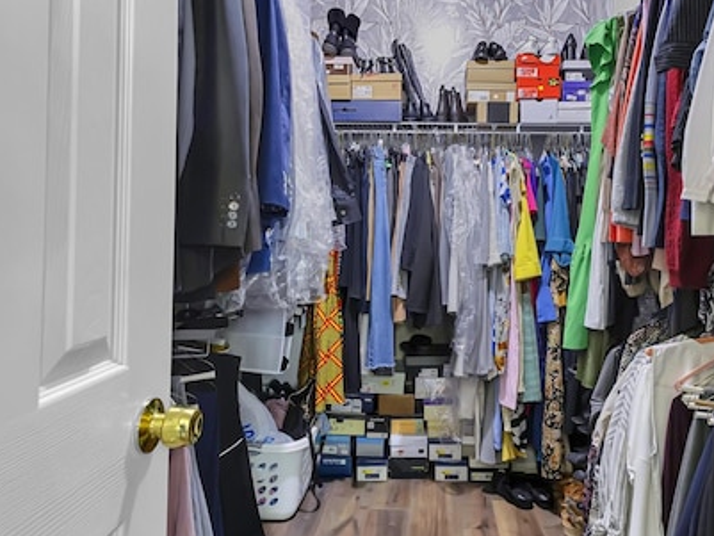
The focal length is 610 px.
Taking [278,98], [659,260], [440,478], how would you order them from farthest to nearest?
[440,478] → [659,260] → [278,98]

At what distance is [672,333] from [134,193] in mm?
1588

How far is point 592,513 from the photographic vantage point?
1.72m

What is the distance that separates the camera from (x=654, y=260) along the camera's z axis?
4.96 ft

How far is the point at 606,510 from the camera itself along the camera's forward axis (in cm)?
161

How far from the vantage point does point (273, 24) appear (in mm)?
1257

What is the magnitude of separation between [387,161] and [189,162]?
1806 millimetres

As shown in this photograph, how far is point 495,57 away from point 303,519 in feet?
7.26

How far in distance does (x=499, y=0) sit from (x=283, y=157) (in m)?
2.39

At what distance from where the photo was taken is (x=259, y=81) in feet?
3.73

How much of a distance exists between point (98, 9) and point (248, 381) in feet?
7.31

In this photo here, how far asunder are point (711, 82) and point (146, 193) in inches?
38.8

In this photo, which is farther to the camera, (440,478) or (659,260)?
(440,478)

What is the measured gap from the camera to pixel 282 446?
2.44 metres

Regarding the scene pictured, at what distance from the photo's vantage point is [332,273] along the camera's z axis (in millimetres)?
2681

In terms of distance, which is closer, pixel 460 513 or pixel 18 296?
pixel 18 296

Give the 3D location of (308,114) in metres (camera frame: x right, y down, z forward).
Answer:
(-0.12, -0.39, 1.56)

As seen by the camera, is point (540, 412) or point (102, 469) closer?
point (102, 469)

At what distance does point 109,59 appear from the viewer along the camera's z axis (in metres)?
0.58

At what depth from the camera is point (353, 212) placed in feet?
6.53

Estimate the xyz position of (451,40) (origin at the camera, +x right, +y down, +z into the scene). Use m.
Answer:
(0.51, -1.22, 3.14)

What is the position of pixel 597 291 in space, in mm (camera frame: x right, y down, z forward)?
(827, 79, 2016)

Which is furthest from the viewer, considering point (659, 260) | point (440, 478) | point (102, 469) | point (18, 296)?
point (440, 478)
